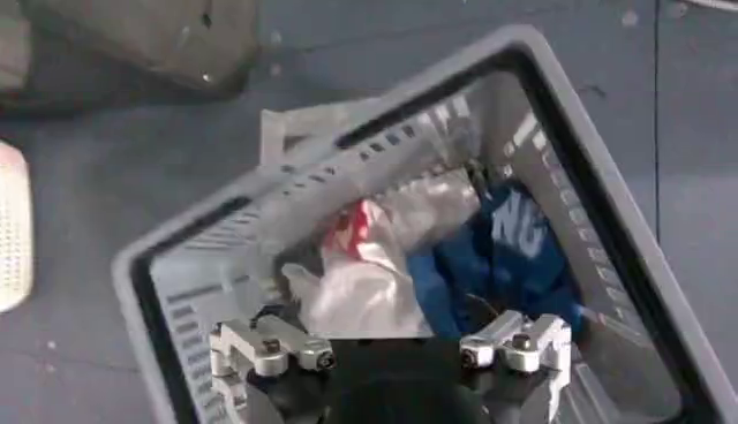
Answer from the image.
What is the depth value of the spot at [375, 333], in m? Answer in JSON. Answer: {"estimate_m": 0.587}
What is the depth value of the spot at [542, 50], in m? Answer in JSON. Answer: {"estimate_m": 0.339}
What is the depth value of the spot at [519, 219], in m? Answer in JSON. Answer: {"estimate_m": 0.518}
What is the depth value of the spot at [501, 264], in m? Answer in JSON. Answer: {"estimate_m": 0.527}
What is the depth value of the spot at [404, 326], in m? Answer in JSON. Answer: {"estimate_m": 0.572}
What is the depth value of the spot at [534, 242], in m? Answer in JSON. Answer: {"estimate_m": 0.511}
